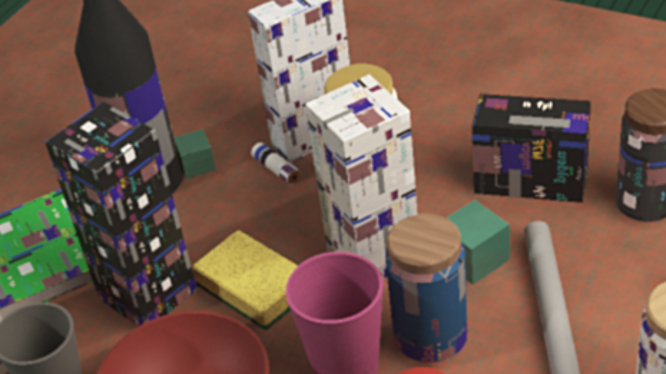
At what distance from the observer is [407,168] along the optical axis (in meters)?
1.178

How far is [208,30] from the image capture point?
160.3cm

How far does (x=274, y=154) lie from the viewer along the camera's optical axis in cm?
138.3

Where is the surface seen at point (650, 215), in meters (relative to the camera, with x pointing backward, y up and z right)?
(-1.258, -0.029, 0.315)

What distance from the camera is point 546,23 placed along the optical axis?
1538mm

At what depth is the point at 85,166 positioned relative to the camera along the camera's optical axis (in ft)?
3.611

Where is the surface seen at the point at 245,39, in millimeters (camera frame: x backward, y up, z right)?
(-1580, 183, -109)

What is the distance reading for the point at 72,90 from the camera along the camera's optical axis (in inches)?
60.58

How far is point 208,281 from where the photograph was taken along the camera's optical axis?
1243 mm

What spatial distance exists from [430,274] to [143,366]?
0.289 metres

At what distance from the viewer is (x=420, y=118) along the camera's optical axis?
4.694ft
